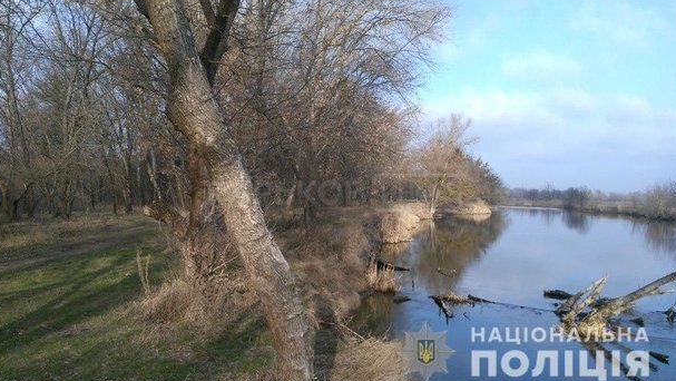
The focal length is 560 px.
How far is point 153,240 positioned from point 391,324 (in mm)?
8570

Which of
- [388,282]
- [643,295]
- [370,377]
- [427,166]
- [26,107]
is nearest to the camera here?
[370,377]

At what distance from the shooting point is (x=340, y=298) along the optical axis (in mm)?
14116

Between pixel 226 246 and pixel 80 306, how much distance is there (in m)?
2.64

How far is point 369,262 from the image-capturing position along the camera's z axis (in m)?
19.3

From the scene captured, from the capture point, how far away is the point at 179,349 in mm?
7772

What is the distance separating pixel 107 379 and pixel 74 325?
2319mm

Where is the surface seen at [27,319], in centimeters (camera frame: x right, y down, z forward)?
(-475, 196, 846)

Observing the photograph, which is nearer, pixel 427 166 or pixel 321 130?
pixel 321 130

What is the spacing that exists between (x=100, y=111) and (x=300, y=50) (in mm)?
14798

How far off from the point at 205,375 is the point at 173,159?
5.37 m

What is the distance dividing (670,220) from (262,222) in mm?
63647

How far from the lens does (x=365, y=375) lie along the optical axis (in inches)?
276

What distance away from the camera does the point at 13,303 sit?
9238mm

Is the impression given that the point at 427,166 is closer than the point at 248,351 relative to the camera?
No

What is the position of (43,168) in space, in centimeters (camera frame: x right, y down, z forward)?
(-1293, -96, 2439)

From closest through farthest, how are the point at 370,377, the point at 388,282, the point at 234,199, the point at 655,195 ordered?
the point at 234,199, the point at 370,377, the point at 388,282, the point at 655,195

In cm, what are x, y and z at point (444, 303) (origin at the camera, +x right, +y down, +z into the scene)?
(301, 318, 1572)

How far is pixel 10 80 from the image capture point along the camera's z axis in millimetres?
22498

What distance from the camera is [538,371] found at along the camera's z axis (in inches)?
424

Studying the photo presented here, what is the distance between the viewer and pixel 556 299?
17391 mm

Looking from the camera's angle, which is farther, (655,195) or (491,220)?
(655,195)

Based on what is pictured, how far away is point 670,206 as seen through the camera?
61.0 meters
